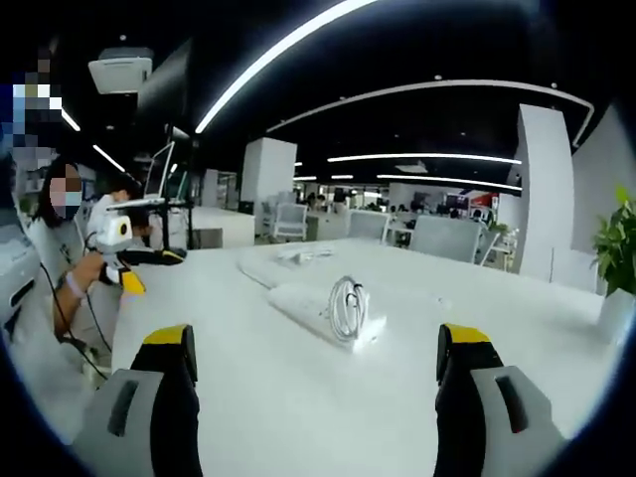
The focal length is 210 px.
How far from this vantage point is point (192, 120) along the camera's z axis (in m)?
3.490

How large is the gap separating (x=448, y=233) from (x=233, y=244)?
2013 mm

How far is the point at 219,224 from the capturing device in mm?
2026

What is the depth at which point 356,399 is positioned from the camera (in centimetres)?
16.6

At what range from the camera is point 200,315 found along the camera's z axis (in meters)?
0.291

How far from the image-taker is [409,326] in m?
0.313

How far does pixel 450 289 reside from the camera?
0.483 m

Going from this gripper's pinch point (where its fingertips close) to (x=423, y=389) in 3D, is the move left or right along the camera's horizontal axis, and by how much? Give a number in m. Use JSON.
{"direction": "right", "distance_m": 0.110}

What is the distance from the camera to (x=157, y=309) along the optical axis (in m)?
0.272

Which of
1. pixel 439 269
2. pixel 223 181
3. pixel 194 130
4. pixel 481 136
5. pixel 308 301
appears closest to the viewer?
pixel 308 301

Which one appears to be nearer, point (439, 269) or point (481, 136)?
point (439, 269)

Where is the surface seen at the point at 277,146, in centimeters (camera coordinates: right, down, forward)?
(-92.1, -216.1, 457.1)

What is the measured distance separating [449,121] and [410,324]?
11.545 ft

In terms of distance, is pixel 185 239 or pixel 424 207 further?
pixel 424 207

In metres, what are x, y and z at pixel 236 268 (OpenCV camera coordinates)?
(-0.224, 0.084, 0.549)

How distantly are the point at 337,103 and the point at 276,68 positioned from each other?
113.0cm

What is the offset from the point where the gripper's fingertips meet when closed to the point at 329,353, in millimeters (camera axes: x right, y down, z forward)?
(5, 95, 119)

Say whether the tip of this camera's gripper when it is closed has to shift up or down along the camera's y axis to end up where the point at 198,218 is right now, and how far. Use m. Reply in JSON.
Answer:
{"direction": "up", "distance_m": 0.261}

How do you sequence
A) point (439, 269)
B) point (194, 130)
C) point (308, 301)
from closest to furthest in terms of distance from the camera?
point (308, 301), point (439, 269), point (194, 130)

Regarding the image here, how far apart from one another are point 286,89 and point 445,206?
147.98 inches

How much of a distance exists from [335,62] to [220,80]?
1.732 metres

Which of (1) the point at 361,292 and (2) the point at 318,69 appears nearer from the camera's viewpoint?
(1) the point at 361,292

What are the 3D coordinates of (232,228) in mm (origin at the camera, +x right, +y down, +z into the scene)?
(-903, -110, 2118)

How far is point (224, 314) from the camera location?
31.2cm

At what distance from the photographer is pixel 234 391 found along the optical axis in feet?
0.530

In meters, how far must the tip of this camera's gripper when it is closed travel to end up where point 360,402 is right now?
0.121

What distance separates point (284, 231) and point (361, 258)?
257.5cm
